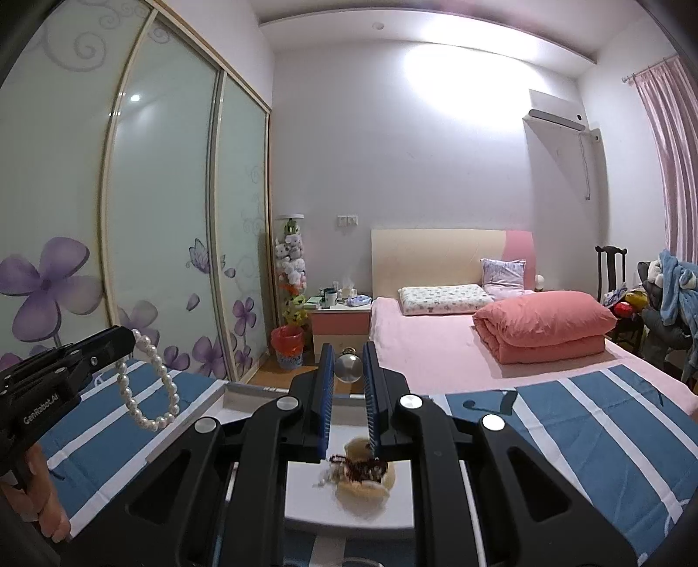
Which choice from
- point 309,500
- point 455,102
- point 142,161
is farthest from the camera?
point 455,102

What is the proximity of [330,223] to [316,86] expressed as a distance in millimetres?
1400

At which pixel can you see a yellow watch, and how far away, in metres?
(369, 489), 0.203 metres

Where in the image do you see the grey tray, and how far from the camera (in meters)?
(218, 391), 0.366 meters

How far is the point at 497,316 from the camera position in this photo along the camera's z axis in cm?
113.9

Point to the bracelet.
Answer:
[151, 395]

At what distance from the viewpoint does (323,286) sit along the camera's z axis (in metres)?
2.340

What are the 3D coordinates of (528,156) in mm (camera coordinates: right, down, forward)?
(1708, -1204, 1927)

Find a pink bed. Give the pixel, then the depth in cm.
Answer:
(458, 345), 127.7 cm

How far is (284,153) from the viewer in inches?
86.75

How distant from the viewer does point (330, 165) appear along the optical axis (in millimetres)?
2182

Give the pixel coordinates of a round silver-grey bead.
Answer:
(348, 367)

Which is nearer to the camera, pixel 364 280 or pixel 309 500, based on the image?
pixel 309 500

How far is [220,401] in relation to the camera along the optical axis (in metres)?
0.367

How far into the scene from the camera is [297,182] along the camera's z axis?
223.5 cm

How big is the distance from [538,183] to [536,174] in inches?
3.76

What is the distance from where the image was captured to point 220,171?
58.40 inches

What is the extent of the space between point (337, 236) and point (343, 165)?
624mm

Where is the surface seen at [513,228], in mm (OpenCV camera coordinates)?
(1472, -492, 2061)

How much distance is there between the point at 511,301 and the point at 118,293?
178.9 cm

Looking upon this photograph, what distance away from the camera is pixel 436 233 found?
2.106 metres

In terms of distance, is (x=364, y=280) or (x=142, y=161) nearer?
(x=142, y=161)

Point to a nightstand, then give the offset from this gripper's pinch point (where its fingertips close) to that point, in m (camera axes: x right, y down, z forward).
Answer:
(340, 323), offset (-0.062, 0.262, 1.867)
